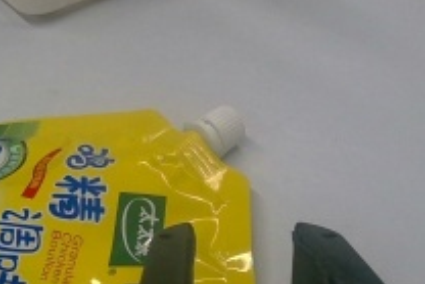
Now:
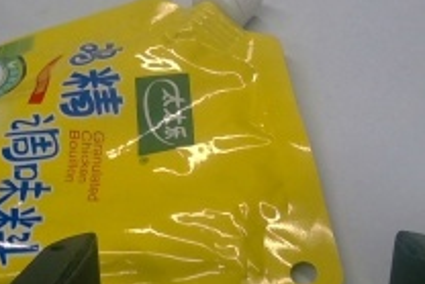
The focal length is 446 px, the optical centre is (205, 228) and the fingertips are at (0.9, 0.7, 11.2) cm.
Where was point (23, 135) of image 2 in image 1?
[11, 227]
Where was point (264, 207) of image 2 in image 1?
out of view
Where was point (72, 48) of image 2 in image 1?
[71, 145]
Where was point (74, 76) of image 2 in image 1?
[67, 179]
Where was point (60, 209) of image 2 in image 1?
out of view
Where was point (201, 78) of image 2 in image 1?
[176, 203]
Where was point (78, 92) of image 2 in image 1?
[67, 196]
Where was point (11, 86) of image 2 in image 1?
[9, 171]
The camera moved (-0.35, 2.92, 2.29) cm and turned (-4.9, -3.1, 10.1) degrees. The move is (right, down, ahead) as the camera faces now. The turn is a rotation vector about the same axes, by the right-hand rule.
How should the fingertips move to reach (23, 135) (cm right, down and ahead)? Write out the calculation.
In image 1: (11, 227)
Lens distortion: small
Corrected for the turn = (11, 227) rotated by (4.9, 3.1, -10.1) degrees = (38, 221)
Shift in y = 221 - 135 = 86 px
Pixels from centre = 221 - 228 = -7 px
Depth = (focal length × move down - pixels from centre × move ahead) / shift = (446 × 2.92 - (-7) × 2.29) / 86 = (1302.32 - (-16.03)) / 86 = 1318.35 / 86 = 15.3 cm
Right of the camera = (x - centre x) × depth / focal length = (23 - 205) × 15.3 / 446 = -6.2 cm
Down from the camera = (y - centre y) × depth / focal length = (135 - 228) × 15.3 / 446 = -3.2 cm
From the fingertips = (right, down, depth) - fingertips = (-6.2, -3.2, 15.3) - (0.9, 0.7, 11.2) = (-7.1, -3.9, 4.1) cm
If I closed now, would that point be between the fingertips? no
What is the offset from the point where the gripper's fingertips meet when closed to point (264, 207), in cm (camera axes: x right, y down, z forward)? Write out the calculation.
In image 1: out of view, so can't triangulate
Depth by eye ≈ 12.9 cm
Right of the camera = (x - centre x) × depth / focal length = (264 - 205) × 12.9 / 446 = 1.7 cm
Down from the camera = (y - centre y) × depth / focal length = (207 - 228) × 12.9 / 446 = -0.6 cm
From the fingertips = (right, down, depth) - fingertips = (1.7, -0.6, 12.9) - (0.9, 0.7, 11.2) = (0.8, -1.3, 1.7) cm
If I closed now, would that point be between the fingertips? no
